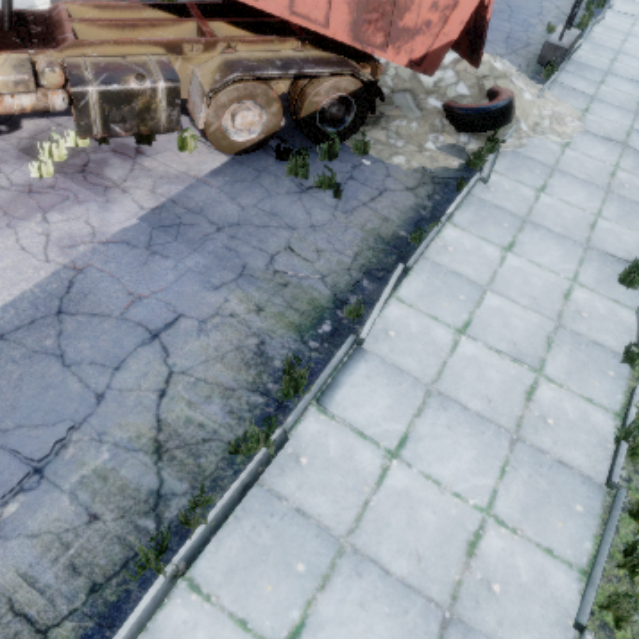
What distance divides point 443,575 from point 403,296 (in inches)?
131

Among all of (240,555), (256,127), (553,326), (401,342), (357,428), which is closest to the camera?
(240,555)

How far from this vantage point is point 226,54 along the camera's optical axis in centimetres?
817

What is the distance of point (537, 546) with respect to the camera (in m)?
5.62

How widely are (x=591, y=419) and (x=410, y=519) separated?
257 cm

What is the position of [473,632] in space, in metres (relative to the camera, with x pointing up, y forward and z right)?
(-2.49, 5.03, 1.26)

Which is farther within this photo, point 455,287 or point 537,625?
point 455,287

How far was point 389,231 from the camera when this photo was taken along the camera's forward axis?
8.33m

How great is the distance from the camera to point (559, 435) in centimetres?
645

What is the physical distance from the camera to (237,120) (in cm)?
846

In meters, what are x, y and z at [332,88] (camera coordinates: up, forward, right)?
(3.70, 8.68, 0.20)

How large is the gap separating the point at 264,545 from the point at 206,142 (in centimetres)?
626

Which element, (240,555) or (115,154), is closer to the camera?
(240,555)

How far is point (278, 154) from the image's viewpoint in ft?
29.7

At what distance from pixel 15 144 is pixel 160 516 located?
6199 mm

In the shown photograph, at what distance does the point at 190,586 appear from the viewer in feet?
16.3

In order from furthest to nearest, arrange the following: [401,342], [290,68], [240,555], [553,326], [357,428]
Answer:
[290,68] > [553,326] > [401,342] > [357,428] > [240,555]

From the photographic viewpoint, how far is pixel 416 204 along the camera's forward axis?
8.87 metres

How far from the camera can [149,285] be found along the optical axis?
6970mm

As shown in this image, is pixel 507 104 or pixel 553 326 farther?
pixel 507 104

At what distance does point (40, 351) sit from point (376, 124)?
271 inches

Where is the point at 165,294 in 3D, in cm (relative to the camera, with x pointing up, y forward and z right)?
(34, 692, -184)

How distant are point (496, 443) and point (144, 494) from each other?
356 cm
